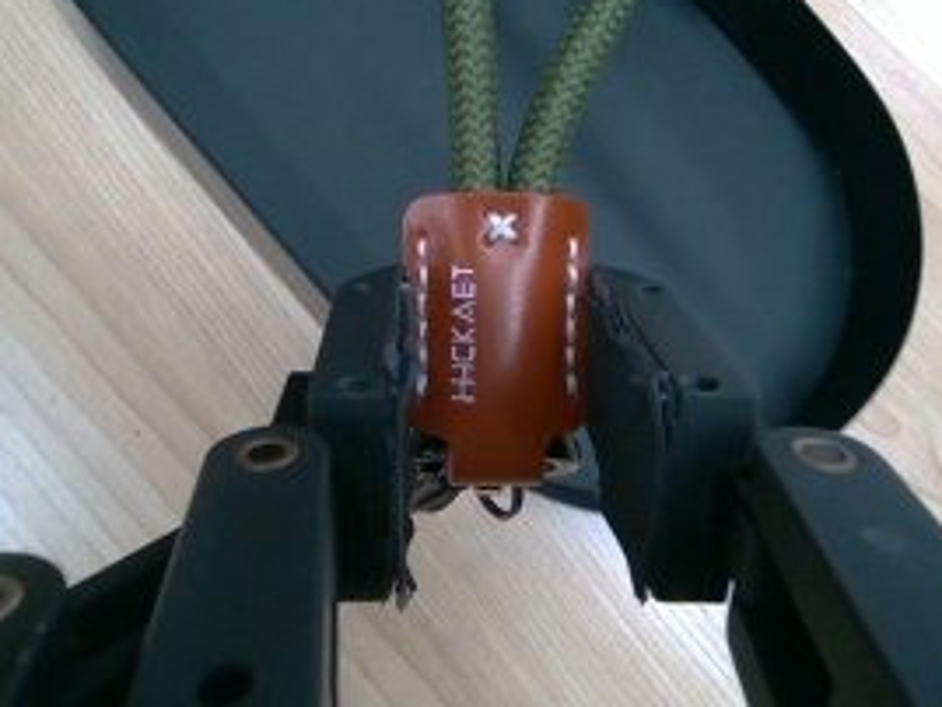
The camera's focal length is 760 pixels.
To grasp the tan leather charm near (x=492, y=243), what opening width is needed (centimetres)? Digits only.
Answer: 2.0
